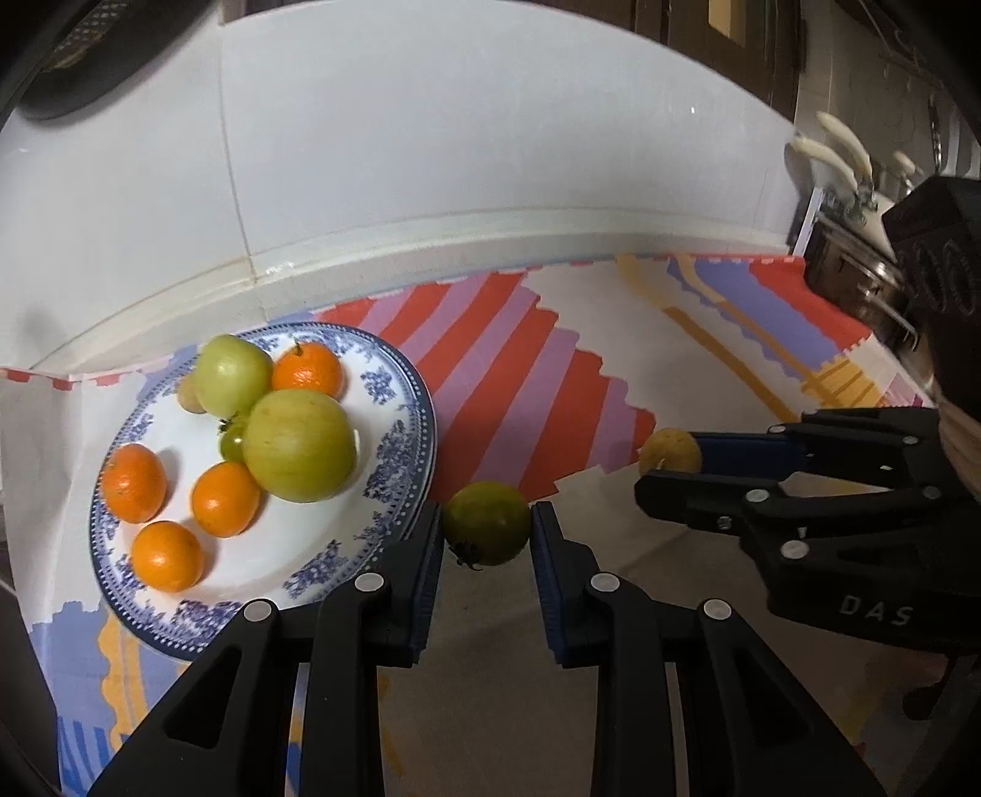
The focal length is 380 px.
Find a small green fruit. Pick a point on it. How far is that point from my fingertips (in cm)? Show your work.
Where the fingertips would meet: at (485, 515), depth ≈ 13.1 cm
Small green fruit: at (487, 522), depth ≈ 11.2 cm
Forward = object depth - fingertip depth = 11.2 - 13.1 = -1.9 cm
Right of the fingertips ≈ 0.1 cm
Down from the fingertips ≈ -0.3 cm
Distance = sqrt(forward^2 + right^2 + down^2) = sqrt((-1.9)^2 + 0.1^2 + (-0.3)^2) = 1.9 cm
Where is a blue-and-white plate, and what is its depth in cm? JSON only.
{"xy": [398, 465], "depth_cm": 16.0}
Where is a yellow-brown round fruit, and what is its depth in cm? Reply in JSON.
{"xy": [669, 450], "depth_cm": 12.9}
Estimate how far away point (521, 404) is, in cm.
20.5
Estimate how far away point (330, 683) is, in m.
0.048
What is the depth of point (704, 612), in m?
0.064
